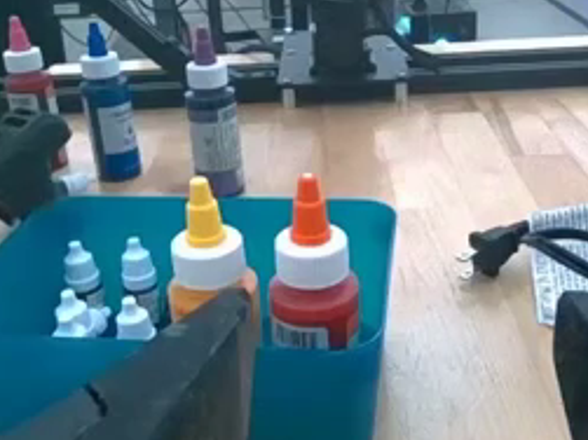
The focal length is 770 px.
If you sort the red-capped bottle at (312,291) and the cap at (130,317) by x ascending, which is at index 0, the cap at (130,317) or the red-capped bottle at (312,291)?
the cap
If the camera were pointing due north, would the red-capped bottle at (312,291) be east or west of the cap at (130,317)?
east
